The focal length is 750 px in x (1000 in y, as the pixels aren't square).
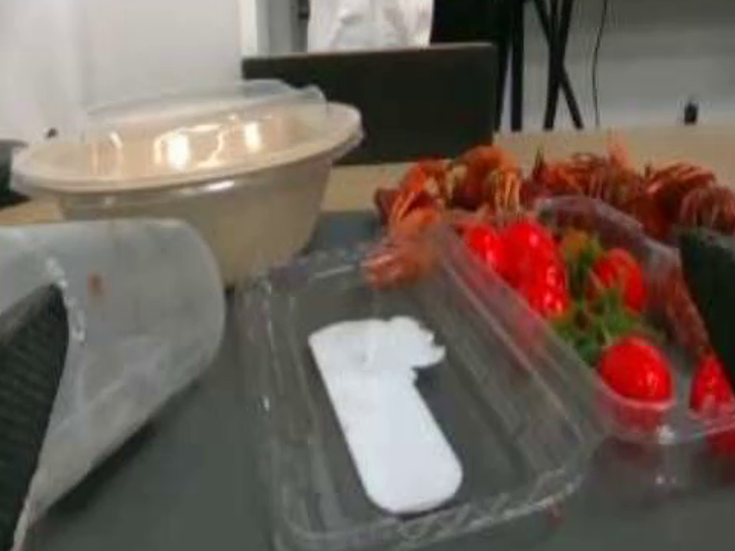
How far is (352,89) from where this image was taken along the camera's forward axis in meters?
0.662

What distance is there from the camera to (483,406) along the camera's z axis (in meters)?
0.299

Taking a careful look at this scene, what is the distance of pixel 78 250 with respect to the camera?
0.249 meters

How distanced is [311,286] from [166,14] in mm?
387

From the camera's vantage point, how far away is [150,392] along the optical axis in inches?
10.87

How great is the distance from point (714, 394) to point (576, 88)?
265.3 centimetres

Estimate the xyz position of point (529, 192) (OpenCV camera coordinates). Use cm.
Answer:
(10.0, -4.0, 47.4)

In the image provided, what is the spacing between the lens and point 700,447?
0.850ft

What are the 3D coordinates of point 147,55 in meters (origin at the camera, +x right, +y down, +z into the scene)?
(-0.217, -0.162, 0.711)

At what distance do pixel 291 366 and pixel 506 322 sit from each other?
9.5cm

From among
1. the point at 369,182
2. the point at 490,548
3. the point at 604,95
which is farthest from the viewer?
the point at 604,95

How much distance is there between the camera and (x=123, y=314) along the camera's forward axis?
0.257m

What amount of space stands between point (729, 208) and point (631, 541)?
0.839ft

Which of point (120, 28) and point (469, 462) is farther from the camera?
point (120, 28)

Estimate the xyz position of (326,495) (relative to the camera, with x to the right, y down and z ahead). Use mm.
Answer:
(-14, 56, 257)

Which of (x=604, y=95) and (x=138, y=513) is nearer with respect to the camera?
(x=138, y=513)

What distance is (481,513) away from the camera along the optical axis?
240mm

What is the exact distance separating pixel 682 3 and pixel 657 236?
2569 millimetres

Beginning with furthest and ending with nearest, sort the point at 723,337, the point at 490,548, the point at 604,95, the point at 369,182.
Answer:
the point at 604,95 → the point at 369,182 → the point at 490,548 → the point at 723,337

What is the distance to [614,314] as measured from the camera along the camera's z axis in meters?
0.336

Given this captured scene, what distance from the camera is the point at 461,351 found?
13.12 inches

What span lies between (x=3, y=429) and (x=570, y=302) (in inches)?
11.34

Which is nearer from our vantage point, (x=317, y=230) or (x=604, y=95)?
(x=317, y=230)
